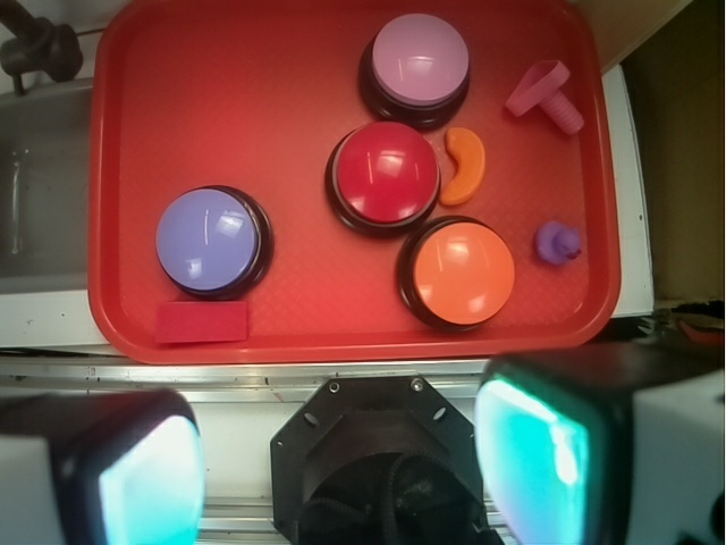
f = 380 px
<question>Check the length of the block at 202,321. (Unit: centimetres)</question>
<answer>6.7</answer>
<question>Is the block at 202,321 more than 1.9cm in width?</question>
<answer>Yes</answer>
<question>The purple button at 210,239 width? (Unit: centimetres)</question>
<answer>7.5</answer>
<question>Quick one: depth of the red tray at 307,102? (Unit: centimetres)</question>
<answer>30.2</answer>
